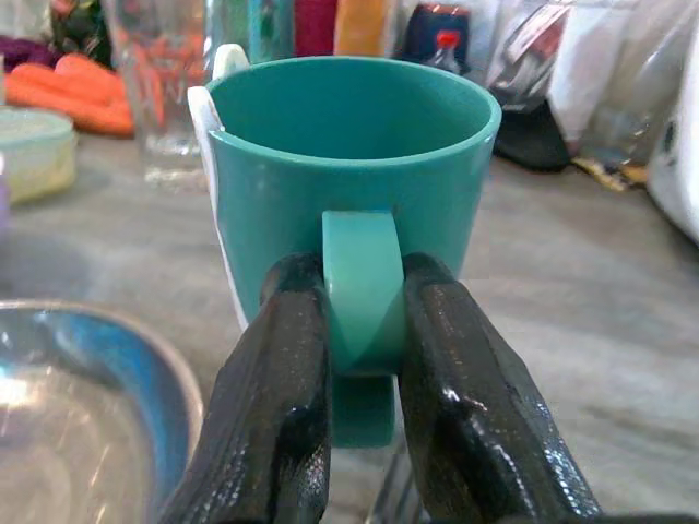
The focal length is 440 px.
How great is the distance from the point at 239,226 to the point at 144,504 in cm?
10.0

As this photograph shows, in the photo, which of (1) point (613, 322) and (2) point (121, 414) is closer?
(2) point (121, 414)

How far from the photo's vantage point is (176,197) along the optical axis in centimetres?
35.5

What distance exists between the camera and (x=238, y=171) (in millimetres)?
98

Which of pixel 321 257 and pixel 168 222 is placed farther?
pixel 168 222

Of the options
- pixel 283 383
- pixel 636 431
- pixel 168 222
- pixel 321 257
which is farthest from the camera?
pixel 168 222

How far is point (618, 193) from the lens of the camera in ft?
1.449

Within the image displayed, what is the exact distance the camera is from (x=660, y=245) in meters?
0.349

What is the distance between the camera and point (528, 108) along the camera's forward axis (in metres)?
0.459

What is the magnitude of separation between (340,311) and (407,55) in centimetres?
53.4

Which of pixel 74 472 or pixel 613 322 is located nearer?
pixel 74 472

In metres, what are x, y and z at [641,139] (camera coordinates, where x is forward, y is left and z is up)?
(0.491, -0.324, 0.130)

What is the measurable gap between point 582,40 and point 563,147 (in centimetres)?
10.8

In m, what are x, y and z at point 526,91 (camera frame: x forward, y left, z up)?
(0.496, -0.199, 0.185)

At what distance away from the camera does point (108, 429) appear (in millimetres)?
158

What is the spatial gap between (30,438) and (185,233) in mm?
168

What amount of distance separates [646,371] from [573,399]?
2.02 inches

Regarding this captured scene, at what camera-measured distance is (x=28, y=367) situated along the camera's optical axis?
17.7 centimetres

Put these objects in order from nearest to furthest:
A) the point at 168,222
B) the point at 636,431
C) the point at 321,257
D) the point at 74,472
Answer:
the point at 321,257 → the point at 74,472 → the point at 636,431 → the point at 168,222

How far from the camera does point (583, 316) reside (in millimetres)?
262

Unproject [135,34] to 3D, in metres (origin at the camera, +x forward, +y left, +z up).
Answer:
(0.298, 0.144, 0.149)

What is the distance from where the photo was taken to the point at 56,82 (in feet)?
1.531

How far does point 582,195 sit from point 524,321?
236 millimetres
